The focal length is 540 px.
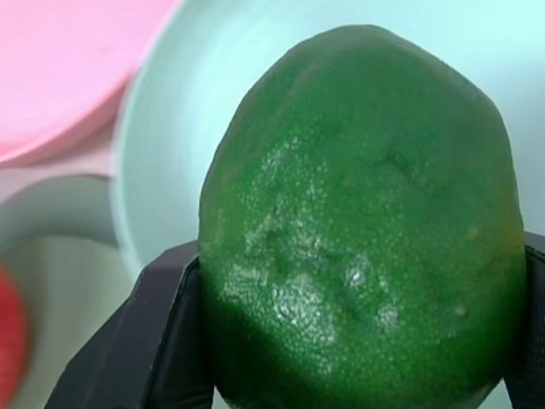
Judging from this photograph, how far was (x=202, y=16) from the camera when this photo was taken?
20.7 centimetres

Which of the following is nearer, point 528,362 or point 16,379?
point 528,362

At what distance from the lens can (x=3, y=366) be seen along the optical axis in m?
0.169

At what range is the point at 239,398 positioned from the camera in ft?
0.262

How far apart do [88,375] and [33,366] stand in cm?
16.2

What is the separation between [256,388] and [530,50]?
148 mm

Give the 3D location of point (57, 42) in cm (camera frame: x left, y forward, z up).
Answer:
(10.9, 28.0, 8.3)

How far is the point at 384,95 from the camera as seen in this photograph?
7.7 cm

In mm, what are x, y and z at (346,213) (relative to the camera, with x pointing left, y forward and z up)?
(-10, 71, -1)

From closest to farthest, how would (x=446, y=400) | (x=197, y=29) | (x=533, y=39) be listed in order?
(x=446, y=400)
(x=533, y=39)
(x=197, y=29)

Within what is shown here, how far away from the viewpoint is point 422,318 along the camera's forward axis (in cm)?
6.8

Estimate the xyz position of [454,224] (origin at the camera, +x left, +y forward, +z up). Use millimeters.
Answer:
(-25, 72, -3)

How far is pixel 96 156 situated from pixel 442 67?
18.6 cm

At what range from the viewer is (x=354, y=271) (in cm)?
6.9

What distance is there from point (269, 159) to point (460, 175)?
0.089ft

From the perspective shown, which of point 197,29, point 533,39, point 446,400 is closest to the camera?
point 446,400

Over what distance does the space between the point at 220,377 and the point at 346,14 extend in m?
0.162

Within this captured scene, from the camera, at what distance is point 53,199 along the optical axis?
0.239 meters

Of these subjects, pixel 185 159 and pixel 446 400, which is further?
pixel 185 159

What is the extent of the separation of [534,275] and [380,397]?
3.1 centimetres

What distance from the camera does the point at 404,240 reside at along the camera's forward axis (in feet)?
0.229

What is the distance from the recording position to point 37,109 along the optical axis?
0.266m

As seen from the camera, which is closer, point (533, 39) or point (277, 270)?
point (277, 270)
